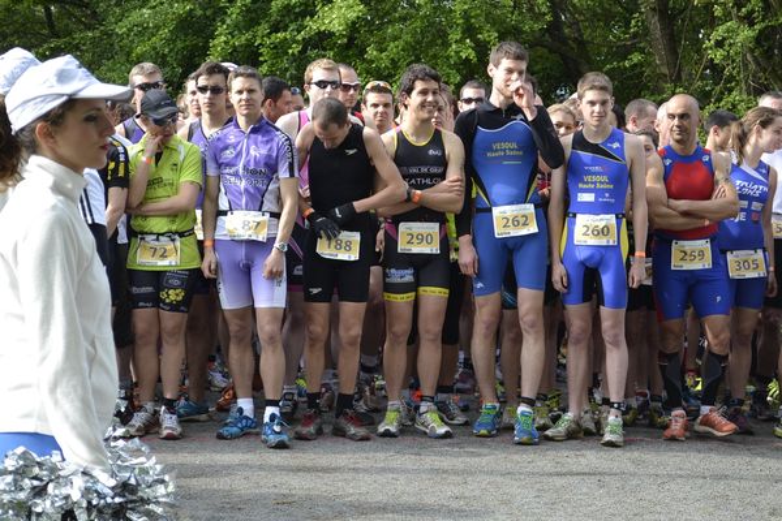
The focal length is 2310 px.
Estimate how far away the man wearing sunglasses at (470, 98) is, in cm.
1940.7
